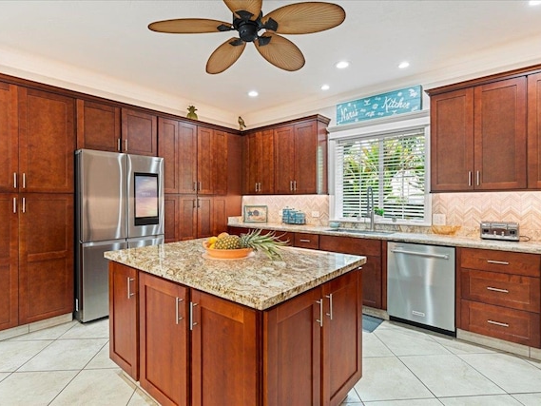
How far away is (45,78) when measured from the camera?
10.8 ft

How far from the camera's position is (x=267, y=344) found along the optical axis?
1.27 m

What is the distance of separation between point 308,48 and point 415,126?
1706 millimetres

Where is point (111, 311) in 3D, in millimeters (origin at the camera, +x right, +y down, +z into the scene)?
(-1208, 822, 2228)

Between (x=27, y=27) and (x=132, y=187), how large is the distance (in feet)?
5.78

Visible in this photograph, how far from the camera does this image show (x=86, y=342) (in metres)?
2.81

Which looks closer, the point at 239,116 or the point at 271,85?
the point at 271,85

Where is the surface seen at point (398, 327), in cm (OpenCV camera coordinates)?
(137, 134, 325)

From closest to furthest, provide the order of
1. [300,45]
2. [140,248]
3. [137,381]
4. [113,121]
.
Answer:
[137,381] → [140,248] → [300,45] → [113,121]

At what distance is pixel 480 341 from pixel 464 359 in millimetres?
411

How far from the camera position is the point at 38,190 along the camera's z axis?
9.77 feet

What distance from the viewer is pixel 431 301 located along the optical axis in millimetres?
3099

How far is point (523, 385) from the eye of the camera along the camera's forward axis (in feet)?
7.39

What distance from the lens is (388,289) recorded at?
339 cm

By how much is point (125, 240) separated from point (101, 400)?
6.01ft

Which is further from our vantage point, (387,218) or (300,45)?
(387,218)

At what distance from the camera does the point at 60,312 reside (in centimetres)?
316

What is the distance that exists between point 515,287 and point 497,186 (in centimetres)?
95

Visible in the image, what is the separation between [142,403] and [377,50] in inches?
146

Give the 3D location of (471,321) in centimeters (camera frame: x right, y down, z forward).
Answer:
(189, 112, 288)

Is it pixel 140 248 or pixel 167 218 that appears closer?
pixel 140 248

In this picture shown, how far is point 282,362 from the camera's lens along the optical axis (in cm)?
137

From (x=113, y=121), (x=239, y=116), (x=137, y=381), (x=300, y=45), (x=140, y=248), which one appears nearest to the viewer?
(x=137, y=381)
